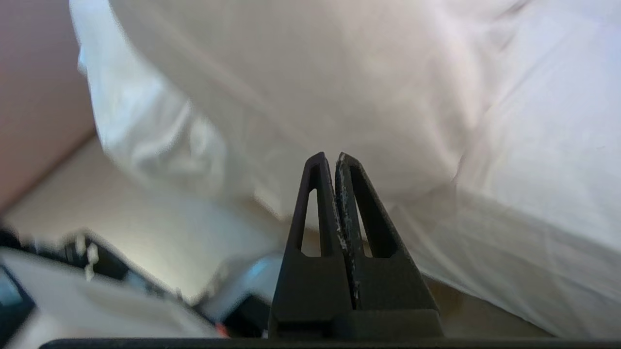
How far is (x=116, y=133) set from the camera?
544 millimetres

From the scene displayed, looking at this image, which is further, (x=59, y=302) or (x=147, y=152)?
(x=147, y=152)

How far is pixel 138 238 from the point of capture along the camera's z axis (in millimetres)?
1365

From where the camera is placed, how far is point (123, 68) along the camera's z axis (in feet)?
1.874

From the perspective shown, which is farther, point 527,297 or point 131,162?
point 131,162

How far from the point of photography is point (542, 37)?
0.393 metres

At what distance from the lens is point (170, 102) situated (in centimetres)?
55.8

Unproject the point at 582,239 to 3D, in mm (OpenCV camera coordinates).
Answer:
(253, 57, 286)

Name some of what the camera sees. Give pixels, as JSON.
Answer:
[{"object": "duvet", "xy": [368, 87]}]

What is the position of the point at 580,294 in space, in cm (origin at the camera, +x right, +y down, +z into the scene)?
(27.9, 12.2, 31.9)

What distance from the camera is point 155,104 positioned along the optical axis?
1.813 feet

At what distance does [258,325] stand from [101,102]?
0.536 m

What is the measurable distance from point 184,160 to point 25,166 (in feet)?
6.539

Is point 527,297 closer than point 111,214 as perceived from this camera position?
Yes

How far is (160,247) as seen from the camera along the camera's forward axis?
1.285 metres

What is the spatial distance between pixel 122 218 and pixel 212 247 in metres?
0.622

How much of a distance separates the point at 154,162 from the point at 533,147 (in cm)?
56.2

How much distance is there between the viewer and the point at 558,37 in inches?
15.19
